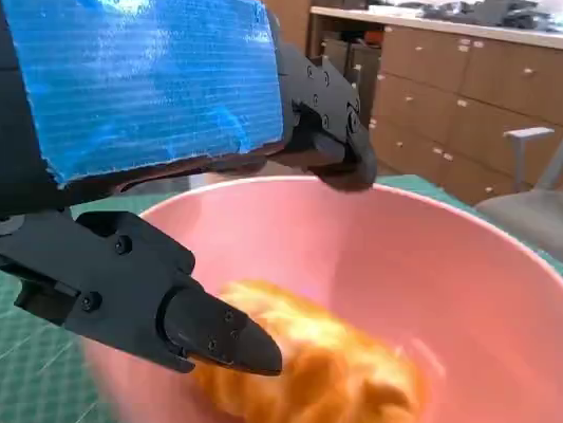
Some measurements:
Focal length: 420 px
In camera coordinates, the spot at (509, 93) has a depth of 69.2 inches.
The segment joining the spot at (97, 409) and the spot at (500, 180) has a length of 77.6 inches.
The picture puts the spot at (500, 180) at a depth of 72.6 inches.
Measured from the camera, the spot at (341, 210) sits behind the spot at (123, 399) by 5.8 inches.
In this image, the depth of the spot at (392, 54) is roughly 93.5 inches.
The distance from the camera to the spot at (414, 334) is 9.3 inches.
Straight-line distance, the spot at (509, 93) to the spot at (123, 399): 79.1 inches.
